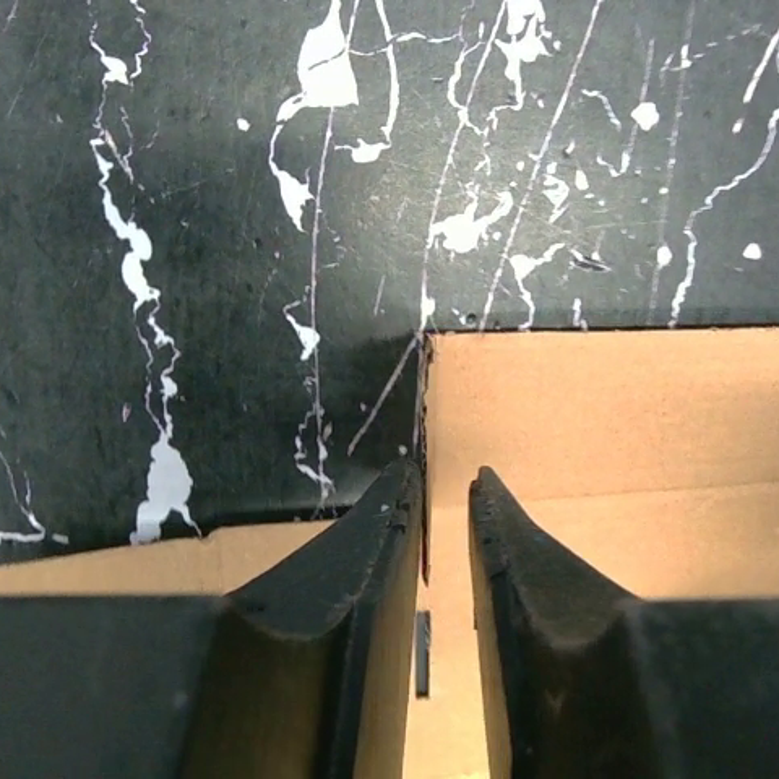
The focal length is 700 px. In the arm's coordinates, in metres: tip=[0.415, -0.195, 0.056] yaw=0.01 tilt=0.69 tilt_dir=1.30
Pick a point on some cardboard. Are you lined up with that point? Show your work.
Cardboard: at (716, 455)
Spot straight below the gripper: (413, 434)
Error right in the picture ≈ 0.089 m
Error up in the picture ≈ -0.012 m
Picture right, in the arm's axes = (cos(yaw), sin(yaw)) = (cos(0.01), sin(0.01)) = (1.000, 0.010)
Picture up, in the arm's axes = (-sin(yaw), cos(yaw)) = (-0.010, 1.000)
Move = error right · picture right + error up · picture up = 0.089 · (1.000, 0.010) + (-0.012) · (-0.010, 1.000) = (0.089, -0.011) m
New position = tip + move = (0.415, -0.195) + (0.089, -0.011) = (0.504, -0.206) m
Distance to move = √(0.089² + (-0.011)²) = 0.090 m
Lined up (within 0.02 m)? 0.090 ≥ 0.02, so no
